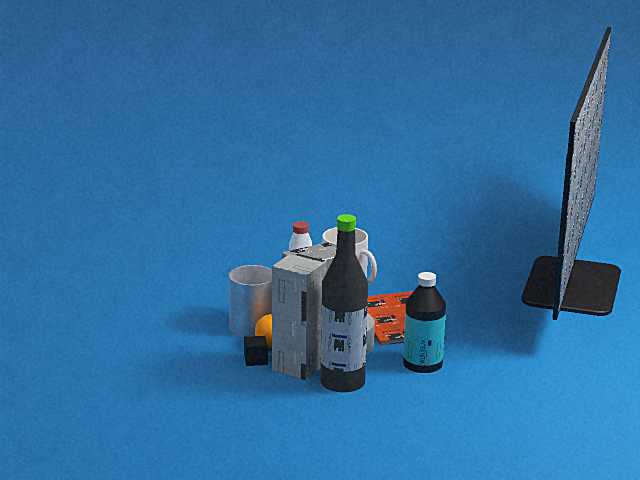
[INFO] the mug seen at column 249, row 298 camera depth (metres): 2.53
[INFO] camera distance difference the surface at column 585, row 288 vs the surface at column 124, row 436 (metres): 0.48
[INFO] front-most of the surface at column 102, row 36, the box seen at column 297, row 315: box seen at column 297, row 315
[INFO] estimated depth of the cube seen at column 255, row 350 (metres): 2.46
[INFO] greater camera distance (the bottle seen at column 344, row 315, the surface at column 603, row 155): surface at column 603, row 155
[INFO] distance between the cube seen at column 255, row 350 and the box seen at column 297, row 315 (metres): 0.12
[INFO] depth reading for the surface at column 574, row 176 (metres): 2.45
